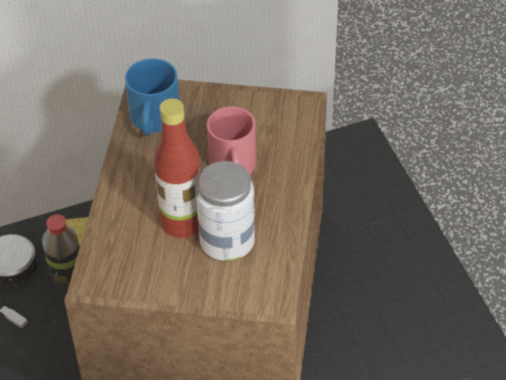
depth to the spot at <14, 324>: 2.03 metres
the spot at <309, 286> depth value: 2.06 metres
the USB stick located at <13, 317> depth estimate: 2.03 metres
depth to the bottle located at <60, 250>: 2.01 metres
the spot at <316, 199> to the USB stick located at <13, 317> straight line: 0.53 metres
